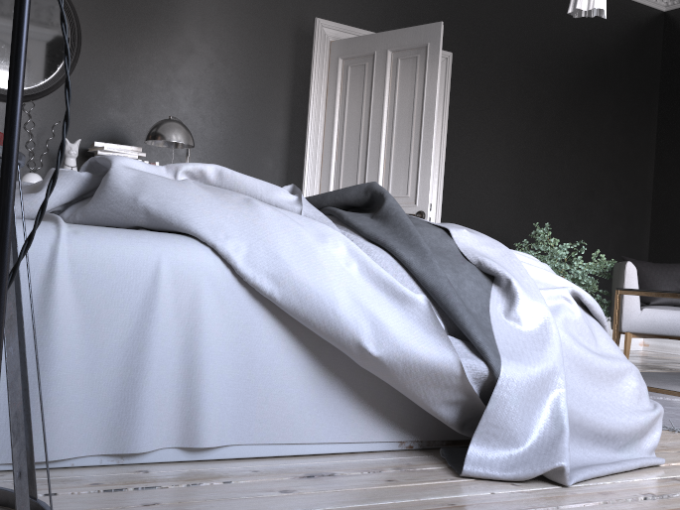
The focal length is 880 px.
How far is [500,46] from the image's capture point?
26.2 ft

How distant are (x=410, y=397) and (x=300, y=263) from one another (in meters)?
0.48

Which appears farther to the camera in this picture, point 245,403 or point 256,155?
point 256,155

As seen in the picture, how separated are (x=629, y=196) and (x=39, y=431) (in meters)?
7.93

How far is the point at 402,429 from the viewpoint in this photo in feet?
8.53

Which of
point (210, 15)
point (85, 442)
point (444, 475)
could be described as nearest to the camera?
point (85, 442)

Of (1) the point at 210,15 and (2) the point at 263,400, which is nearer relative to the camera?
(2) the point at 263,400

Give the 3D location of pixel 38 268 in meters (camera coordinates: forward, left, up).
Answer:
(2.01, 0.70, -0.03)

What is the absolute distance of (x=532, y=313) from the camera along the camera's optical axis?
255 centimetres

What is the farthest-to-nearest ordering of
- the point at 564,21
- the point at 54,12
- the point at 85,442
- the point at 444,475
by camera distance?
the point at 564,21, the point at 54,12, the point at 444,475, the point at 85,442

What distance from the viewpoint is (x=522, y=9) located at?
8131 mm

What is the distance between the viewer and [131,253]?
2143 mm

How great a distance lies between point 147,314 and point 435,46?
4604mm

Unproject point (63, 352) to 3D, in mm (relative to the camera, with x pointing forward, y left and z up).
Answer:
(2034, 645, -228)

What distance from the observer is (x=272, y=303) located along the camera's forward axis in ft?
7.72

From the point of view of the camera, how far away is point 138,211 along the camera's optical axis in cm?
232

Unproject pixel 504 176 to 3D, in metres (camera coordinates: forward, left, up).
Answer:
(8.04, -1.50, 0.72)

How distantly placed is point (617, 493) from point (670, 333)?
4.75m

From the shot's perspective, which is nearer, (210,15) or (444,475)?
(444,475)

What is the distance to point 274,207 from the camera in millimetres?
2510

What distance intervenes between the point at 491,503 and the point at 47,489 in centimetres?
100

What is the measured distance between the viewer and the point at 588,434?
2579mm

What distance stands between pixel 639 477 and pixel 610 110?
689 cm
